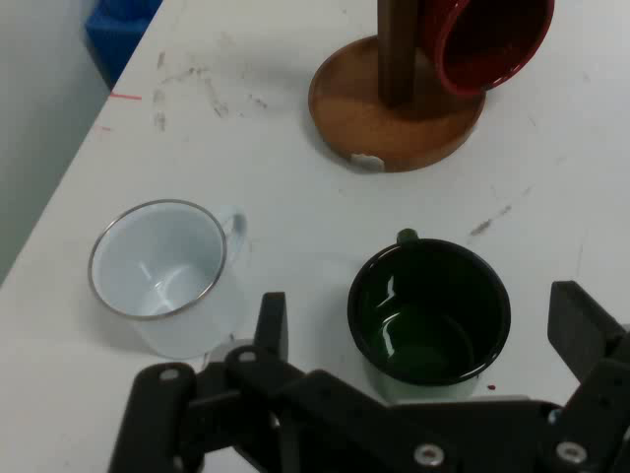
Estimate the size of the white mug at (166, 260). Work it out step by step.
Actual size: about 10.6 cm
Endpoints: (165, 356), (167, 200)
Size in pixels = sqrt((167 - 165)^2 + (356 - 200)^2) = 156 px
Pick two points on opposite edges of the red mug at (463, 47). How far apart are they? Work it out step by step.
Actual size: about 9.3 cm
Endpoints: (420, 47), (537, 47)
Size in pixels = 537 - 420 = 117 px
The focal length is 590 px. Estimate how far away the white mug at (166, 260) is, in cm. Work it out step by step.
Depth = focal length * actual size / size in pixels = 590 * 10.6 / 156 = 40.1 cm
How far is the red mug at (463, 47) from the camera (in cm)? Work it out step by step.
Depth = focal length * actual size / size in pixels = 590 * 9.3 / 117 = 46.9 cm
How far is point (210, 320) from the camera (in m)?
0.376
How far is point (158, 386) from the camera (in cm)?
12.5
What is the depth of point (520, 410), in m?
0.113
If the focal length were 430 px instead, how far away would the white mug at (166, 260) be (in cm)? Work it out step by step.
Depth = focal length * actual size / size in pixels = 430 * 10.6 / 156 = 29.2 cm
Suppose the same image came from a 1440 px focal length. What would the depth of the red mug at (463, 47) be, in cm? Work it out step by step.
Depth = focal length * actual size / size in pixels = 1440 * 9.3 / 117 = 114.5 cm
